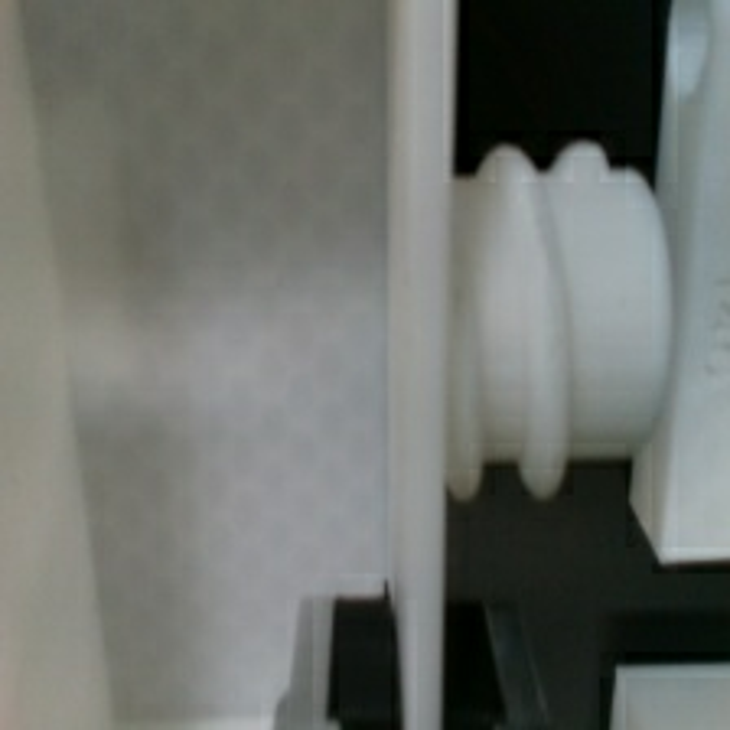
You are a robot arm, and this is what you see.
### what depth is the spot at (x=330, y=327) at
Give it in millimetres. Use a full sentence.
The depth of the spot at (x=330, y=327) is 92 millimetres.

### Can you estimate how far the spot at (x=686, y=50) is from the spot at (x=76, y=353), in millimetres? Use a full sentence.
The straight-line distance between the spot at (x=76, y=353) and the spot at (x=686, y=50) is 96 millimetres.

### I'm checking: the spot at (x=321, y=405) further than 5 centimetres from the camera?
yes

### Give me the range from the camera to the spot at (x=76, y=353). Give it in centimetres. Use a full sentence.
The spot at (x=76, y=353) is at a depth of 7.7 centimetres.

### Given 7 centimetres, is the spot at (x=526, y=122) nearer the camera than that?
no

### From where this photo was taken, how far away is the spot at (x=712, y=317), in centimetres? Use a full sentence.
The spot at (x=712, y=317) is at a depth of 8.2 centimetres.

